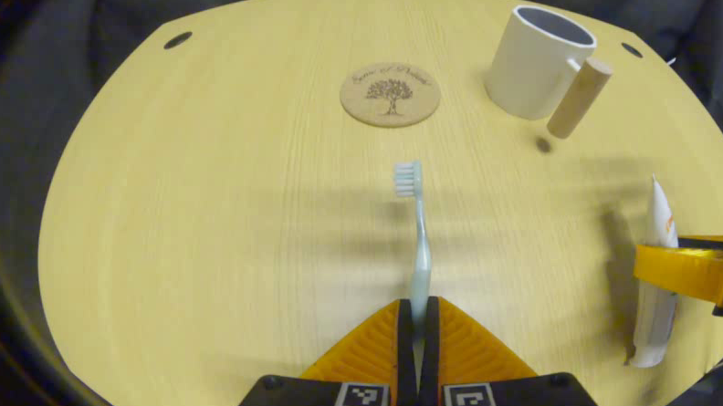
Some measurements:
The camera sees the spot at pixel (344, 347) at a depth of 10.6 centimeters.
The distance between the lens and the spot at pixel (529, 57) is 18.3 centimeters.
Looking through the camera, the spot at pixel (523, 261) is about 17.2 centimeters away.
The camera is separated from the spot at pixel (628, 345) by 12.7 centimeters.
The spot at pixel (432, 129) appears at a camera distance of 23.0 centimeters.
Of the spot at pixel (321, 145) and the spot at pixel (563, 296), the more remote from the camera is the spot at pixel (321, 145).
As the crow flies, the spot at pixel (529, 57) to the spot at pixel (523, 261) is 18.7 centimeters.
